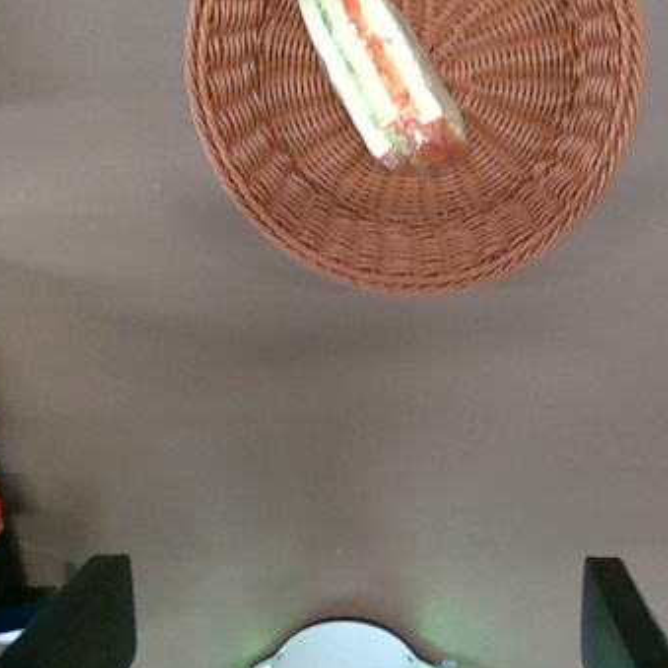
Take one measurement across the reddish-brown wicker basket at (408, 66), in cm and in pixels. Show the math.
Physical span ≈ 29.0 cm
Opposite edges: (188, 66), (643, 66)
Apparent span = 643 - 188 = 455 px
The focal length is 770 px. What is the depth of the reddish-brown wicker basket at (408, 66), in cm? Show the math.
Depth = focal length * physical span / apparent span = 770 * 29.0 / 455 = 49.1 cm
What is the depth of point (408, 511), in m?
0.680
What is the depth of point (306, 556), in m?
0.700
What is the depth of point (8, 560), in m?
0.684
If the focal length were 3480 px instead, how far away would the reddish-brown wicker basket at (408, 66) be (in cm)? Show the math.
Depth = focal length * physical span / apparent span = 3480 * 29.0 / 455 = 221.8 cm
